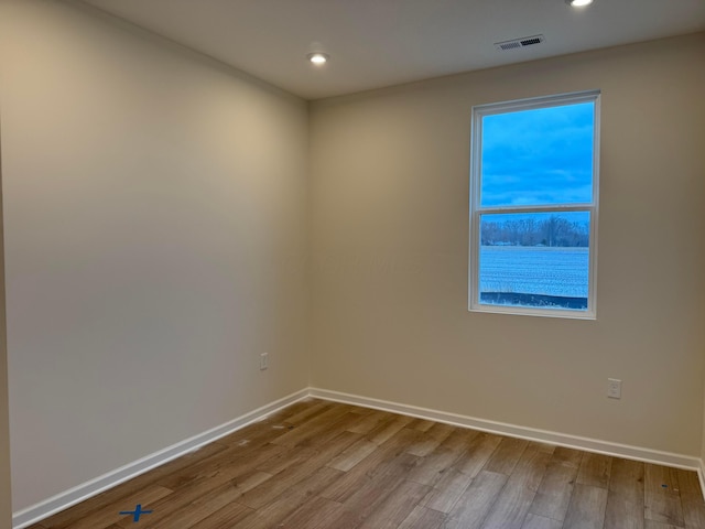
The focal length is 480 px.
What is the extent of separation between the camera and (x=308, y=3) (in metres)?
2.40

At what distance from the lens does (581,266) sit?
3.15 meters

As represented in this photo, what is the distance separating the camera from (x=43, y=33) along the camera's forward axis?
2.26 metres

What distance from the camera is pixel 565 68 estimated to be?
3.08m

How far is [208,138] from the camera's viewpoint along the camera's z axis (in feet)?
10.4

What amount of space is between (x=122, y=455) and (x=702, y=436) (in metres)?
3.33

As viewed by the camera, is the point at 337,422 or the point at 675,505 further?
the point at 337,422

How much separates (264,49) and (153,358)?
202 cm

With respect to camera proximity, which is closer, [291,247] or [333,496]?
[333,496]

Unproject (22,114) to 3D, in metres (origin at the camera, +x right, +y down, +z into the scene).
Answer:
(-1.53, -0.70, 2.20)

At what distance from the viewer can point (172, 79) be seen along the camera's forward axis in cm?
290

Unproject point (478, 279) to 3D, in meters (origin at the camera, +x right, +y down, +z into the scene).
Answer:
(0.93, 0.11, 3.50)

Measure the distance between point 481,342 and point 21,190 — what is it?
9.55 ft

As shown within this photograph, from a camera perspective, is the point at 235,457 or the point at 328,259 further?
the point at 328,259

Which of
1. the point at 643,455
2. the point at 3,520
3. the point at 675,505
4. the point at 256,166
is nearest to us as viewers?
the point at 3,520

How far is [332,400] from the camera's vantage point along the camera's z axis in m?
4.11

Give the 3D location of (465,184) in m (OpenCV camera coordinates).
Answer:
(0.82, -0.58, 3.45)

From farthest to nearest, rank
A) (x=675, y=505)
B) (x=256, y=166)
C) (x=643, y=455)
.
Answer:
(x=256, y=166), (x=643, y=455), (x=675, y=505)

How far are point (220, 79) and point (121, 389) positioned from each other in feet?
6.81

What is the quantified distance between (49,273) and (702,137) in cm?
362

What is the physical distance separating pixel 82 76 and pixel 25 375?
4.92 ft

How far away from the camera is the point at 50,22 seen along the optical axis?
2281 mm

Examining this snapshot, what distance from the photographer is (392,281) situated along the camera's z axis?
378 centimetres
